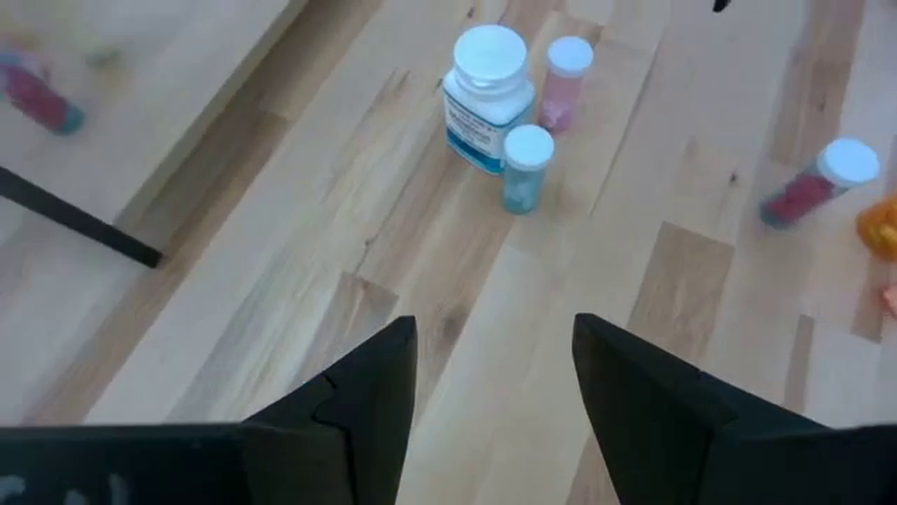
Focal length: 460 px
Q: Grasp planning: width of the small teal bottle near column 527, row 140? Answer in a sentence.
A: For the small teal bottle near column 527, row 140, the width is 0.024 m.
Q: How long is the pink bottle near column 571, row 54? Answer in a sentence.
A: The longest visible dimension of the pink bottle near column 571, row 54 is 0.064 m.
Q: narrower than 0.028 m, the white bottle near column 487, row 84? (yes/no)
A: No
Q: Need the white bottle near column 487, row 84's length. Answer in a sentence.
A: Lengthwise, the white bottle near column 487, row 84 comes in at around 0.084 m.
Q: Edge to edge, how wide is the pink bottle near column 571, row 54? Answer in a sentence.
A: To fit around the pink bottle near column 571, row 54, the fingers should spread 0.022 m.
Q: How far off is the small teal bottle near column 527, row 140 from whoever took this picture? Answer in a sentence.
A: The small teal bottle near column 527, row 140 sits 0.245 m from the camera.
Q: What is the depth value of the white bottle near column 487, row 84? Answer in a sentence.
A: Relative to the camera, the white bottle near column 487, row 84 sits at a depth of 0.235 m.
